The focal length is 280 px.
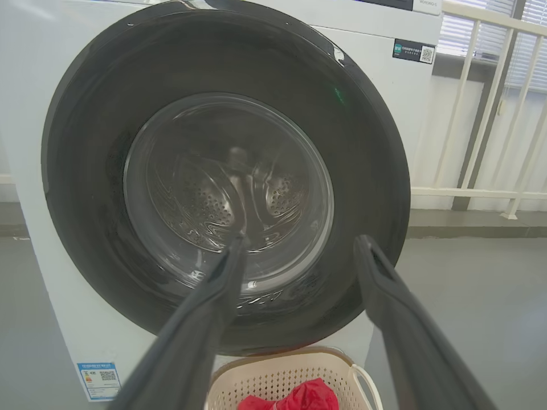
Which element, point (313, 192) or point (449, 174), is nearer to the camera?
point (313, 192)

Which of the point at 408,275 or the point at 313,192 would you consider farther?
the point at 408,275

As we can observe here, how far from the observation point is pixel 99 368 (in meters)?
0.525

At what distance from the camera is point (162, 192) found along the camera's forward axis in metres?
0.448

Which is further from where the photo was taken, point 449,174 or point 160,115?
point 449,174

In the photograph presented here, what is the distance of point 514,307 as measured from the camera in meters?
0.837

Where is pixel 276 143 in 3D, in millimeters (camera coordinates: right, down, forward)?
(5, -90, 408)

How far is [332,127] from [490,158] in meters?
1.560

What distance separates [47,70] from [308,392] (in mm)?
586

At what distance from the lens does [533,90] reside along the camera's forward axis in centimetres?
123.8

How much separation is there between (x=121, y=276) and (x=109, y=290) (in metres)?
0.028

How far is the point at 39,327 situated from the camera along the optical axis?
777 millimetres

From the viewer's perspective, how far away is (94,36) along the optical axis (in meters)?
0.335

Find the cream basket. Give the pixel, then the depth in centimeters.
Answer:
(254, 370), 52.8 centimeters

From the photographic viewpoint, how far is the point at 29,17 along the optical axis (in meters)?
0.322

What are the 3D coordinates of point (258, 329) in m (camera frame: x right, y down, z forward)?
(-0.021, 0.189, 0.428)

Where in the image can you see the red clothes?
(306, 396)

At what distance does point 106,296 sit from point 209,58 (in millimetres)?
364

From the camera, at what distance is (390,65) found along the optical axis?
0.375 m
